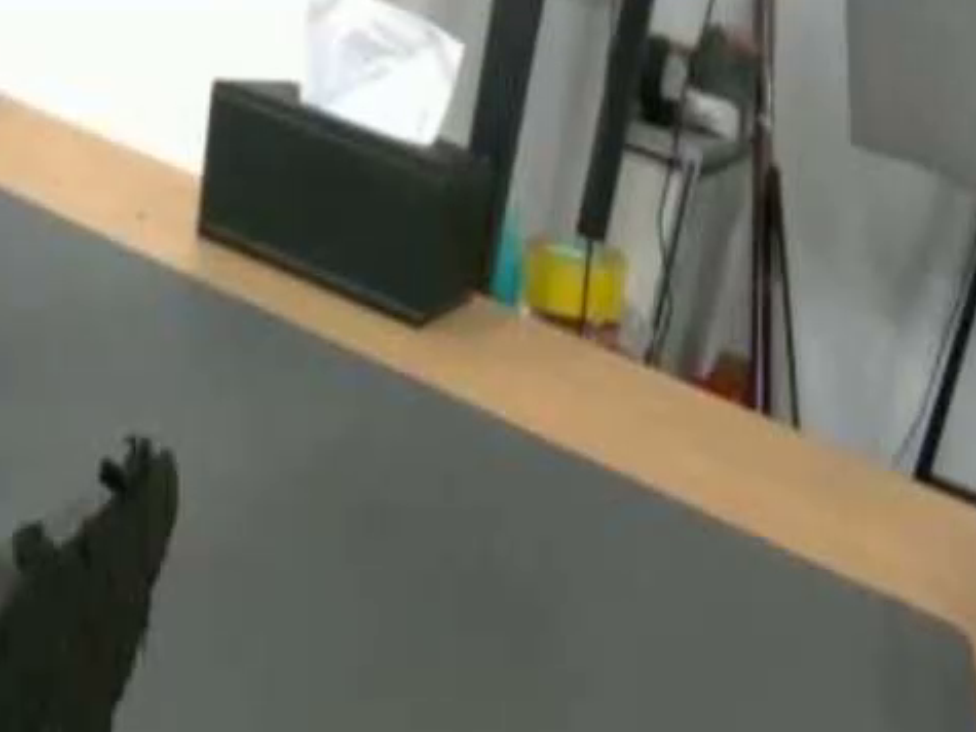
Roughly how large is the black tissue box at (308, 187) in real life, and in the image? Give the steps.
Real span ~ 24.1 cm
Edge pixels: (206, 149), (487, 254)
Span in pixels = sqrt((487 - 206)**2 + (254 - 149)**2) = 300 px
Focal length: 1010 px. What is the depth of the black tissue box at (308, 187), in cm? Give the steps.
Distance = focal length * real span / span in pixels = 1010 * 24.1 / 300 = 81.1 cm
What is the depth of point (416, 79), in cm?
79.7
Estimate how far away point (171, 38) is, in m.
0.983
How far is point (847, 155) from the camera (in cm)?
298.4
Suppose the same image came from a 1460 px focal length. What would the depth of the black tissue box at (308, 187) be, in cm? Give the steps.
Distance = focal length * real span / span in pixels = 1460 * 24.1 / 300 = 117.3 cm
